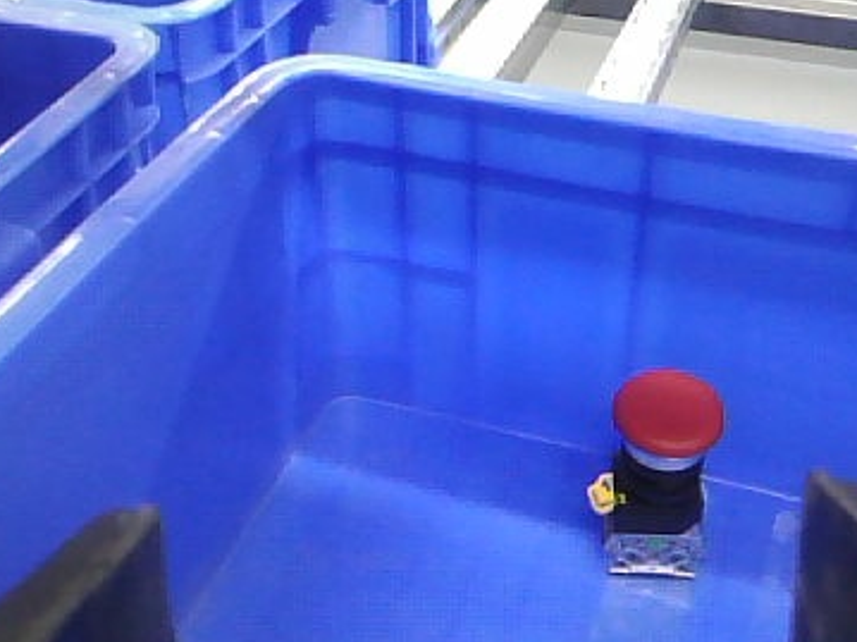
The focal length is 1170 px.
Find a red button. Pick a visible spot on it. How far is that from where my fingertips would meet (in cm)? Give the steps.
Where the fingertips would meet: at (482, 579), depth: about 11.7 cm
Red button: at (669, 411), depth: about 39.0 cm
Ahead = object depth - fingertip depth = 39.0 - 11.7 = 27.3 cm
Right of the fingertips: about 6.4 cm
Down from the fingertips: about 1.8 cm
Total distance = sqrt(ahead^2 + right^2 + down^2) = sqrt(27.3^2 + 6.4^2 + 1.8^2) = 28.1 cm
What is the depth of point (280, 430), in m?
0.463
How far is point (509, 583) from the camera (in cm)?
42.5
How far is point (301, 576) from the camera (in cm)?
42.7
